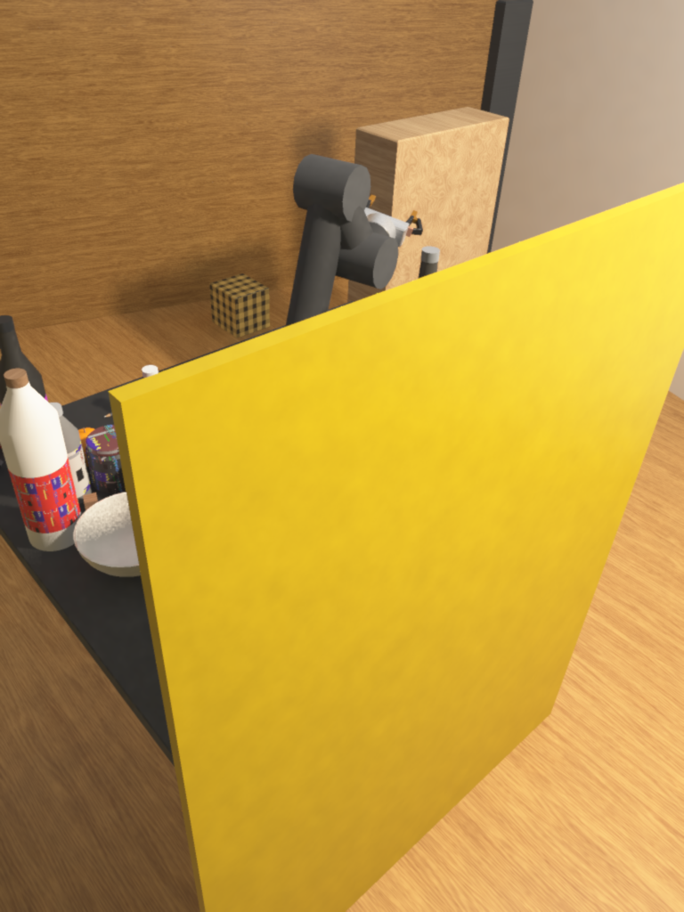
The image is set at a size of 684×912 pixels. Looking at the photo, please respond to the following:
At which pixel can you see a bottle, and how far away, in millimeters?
[37,465], 1112 millimeters

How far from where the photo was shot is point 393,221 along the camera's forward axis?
1476mm

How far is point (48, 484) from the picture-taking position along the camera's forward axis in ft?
3.736

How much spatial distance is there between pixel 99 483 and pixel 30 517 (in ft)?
0.536

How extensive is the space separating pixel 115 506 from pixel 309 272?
0.537 metres

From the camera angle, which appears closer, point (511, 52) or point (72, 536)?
point (72, 536)

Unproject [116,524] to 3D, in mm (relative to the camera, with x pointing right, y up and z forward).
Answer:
(-378, -114, 1244)

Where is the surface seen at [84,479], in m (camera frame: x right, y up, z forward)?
(-0.450, -0.041, 1.296)

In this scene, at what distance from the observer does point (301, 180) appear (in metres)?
1.306

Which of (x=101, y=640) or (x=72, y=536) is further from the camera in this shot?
(x=72, y=536)

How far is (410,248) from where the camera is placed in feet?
7.001

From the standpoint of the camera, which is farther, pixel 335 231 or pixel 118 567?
pixel 335 231

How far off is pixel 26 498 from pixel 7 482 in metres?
0.233

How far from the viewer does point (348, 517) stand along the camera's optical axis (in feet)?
2.850

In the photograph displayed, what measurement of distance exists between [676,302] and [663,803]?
1322mm

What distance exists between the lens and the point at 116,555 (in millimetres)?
1209

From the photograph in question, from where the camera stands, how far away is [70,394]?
10.593 feet

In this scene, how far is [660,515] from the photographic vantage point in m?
2.751
